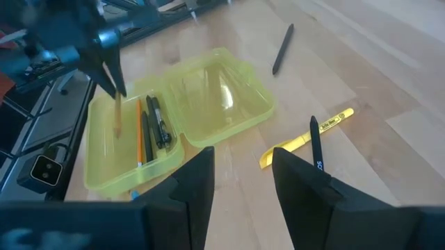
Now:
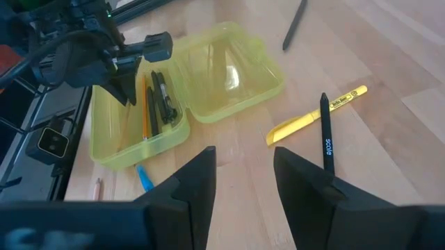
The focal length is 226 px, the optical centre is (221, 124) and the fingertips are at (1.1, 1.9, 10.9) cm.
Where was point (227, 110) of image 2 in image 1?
[221, 134]
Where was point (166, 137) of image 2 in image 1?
[161, 162]
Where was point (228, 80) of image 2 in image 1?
[222, 104]
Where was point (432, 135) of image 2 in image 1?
[416, 155]
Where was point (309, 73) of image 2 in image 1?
[298, 97]
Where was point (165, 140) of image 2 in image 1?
[160, 165]
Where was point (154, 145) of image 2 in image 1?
[149, 171]
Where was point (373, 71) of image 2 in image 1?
[357, 94]
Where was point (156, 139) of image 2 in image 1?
[151, 164]
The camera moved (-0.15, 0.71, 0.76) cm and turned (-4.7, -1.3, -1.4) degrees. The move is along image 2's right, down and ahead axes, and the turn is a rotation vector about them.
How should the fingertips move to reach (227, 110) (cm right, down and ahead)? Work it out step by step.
In image 1: (221, 134)
Lens distortion: small
Without the rotation = (221, 134) rotated by (4.7, 1.3, 1.4) degrees = (226, 116)
Disparity in y = 116 - 110 = 6 px, too small to triangulate
Depth by eye: about 30.2 cm
Right of the camera = (x - centre x) * depth / focal length = (227 - 221) * 30.2 / 226 = 0.8 cm
Down from the camera = (y - centre y) * depth / focal length = (110 - 124) * 30.2 / 226 = -1.9 cm
From the fingertips = (right, down, depth) - fingertips = (0.8, -1.9, 30.2) - (1.1, 1.9, 10.9) = (-0.3, -3.8, 19.3) cm
If I closed now, would that point be between the fingertips? no
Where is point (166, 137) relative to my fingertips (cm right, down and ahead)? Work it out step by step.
In image 1: (161, 162)
Lens distortion: small
Without the rotation = (161, 162) rotated by (4.7, 1.3, 1.4) degrees = (166, 142)
Disparity in y = 142 - 137 = 5 px, too small to triangulate
Depth by eye: about 29.7 cm
Right of the camera = (x - centre x) * depth / focal length = (166 - 221) * 29.7 / 226 = -7.2 cm
Down from the camera = (y - centre y) * depth / focal length = (137 - 124) * 29.7 / 226 = 1.7 cm
From the fingertips = (right, down, depth) - fingertips = (-7.2, 1.7, 29.7) - (1.1, 1.9, 10.9) = (-8.3, -0.2, 18.8) cm
If I closed now, would that point be between the fingertips? no
